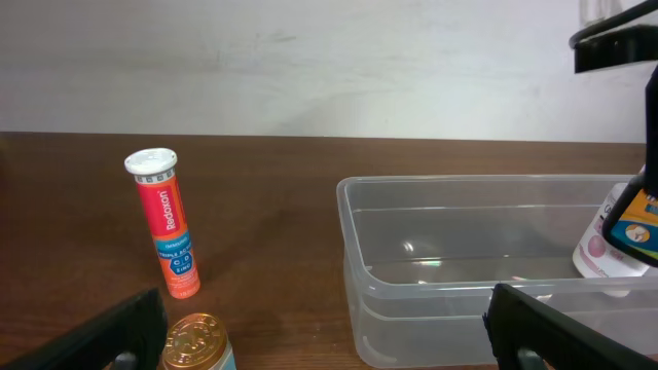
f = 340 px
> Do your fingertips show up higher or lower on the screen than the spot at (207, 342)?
In the shot, the fingertips appear higher than the spot at (207, 342).
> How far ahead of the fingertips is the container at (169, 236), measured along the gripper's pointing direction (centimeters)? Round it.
Close to 15 cm.
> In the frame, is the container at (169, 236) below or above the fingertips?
The container at (169, 236) appears above the fingertips in the frame.
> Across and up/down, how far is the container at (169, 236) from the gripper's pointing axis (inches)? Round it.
It's 5 in left and 3 in down.
